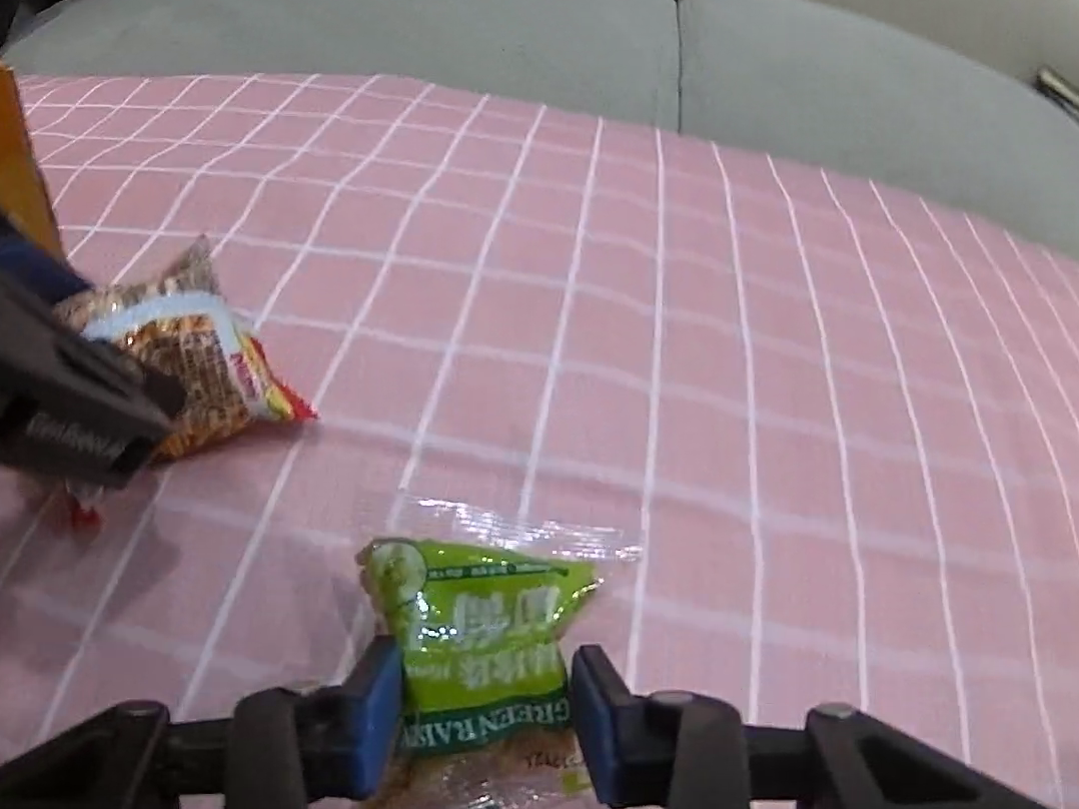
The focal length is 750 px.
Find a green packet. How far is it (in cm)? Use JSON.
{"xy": [475, 620], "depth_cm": 13.5}
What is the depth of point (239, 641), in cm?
19.4
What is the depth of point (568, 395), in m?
0.261
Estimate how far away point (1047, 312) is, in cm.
35.5
